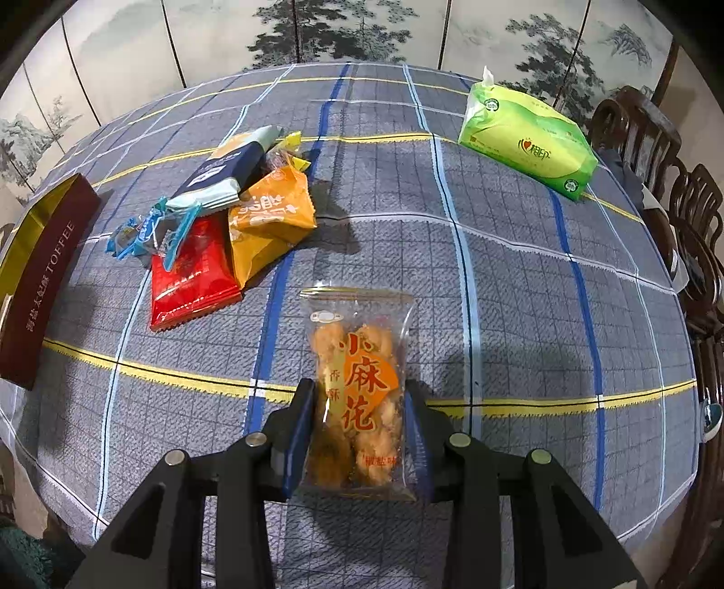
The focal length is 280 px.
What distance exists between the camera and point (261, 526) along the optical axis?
0.048 m

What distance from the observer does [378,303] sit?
0.134 metres

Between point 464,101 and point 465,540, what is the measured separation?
44.0 cm

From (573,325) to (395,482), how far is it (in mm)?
148

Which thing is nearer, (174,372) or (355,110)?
(174,372)

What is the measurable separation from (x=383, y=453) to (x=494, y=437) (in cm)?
6.1

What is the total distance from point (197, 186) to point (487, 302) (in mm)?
191

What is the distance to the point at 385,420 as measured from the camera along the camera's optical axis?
10.3cm

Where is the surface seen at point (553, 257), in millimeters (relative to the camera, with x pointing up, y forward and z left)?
(42, 165, -145)

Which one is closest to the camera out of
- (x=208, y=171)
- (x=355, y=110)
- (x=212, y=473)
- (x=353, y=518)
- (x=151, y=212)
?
(x=212, y=473)

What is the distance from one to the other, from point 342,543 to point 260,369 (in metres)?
0.094

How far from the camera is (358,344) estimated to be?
0.385 feet

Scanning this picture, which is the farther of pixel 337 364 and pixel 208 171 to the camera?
pixel 208 171

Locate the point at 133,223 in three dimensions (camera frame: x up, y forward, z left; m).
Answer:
(0.068, 0.152, 0.169)

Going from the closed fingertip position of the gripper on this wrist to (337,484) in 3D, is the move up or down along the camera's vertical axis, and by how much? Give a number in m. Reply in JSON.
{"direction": "down", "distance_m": 0.032}

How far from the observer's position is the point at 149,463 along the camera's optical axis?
104 mm

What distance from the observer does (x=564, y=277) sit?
0.517 feet

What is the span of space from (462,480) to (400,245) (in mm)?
130

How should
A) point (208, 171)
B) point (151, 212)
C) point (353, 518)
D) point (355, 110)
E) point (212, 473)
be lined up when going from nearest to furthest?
point (212, 473) < point (353, 518) < point (151, 212) < point (208, 171) < point (355, 110)

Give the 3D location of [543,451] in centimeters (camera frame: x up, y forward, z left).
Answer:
(-4.2, 6.4, -5.8)

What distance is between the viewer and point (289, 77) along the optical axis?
321 mm

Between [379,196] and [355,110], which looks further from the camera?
[355,110]

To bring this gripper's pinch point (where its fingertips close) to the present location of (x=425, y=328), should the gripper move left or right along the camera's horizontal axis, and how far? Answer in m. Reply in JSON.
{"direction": "right", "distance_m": 0.034}

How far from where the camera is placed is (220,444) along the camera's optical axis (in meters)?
0.113

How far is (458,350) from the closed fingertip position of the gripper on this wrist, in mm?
54

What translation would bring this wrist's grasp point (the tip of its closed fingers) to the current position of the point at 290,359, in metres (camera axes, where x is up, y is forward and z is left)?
(0.014, 0.003, 0.034)

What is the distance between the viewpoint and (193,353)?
0.133 metres
